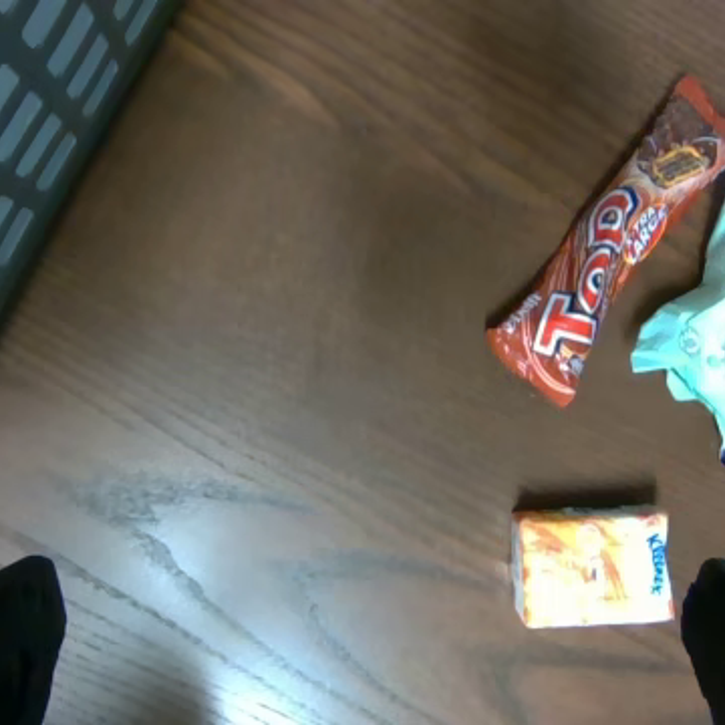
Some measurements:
### Relative to the TCP, is the orange packet @ (695, 141) off to the right?
Options: Yes | No
Yes

### What distance along the pointing axis separates the jaws from the orange packet @ (695, 141)?
Options: 10.5 inches | 19.1 inches | 34.8 inches
10.5 inches

